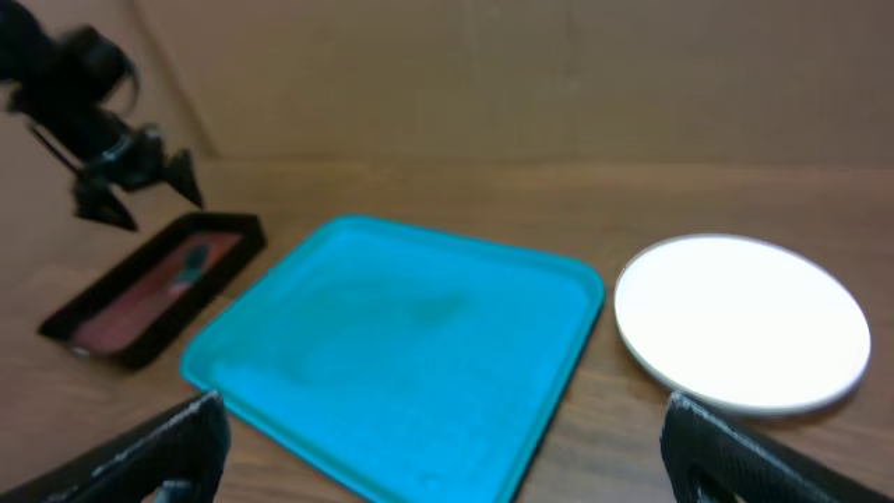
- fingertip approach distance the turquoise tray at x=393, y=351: 309 mm
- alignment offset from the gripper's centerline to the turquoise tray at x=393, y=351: left by 53 mm; down by 218 mm
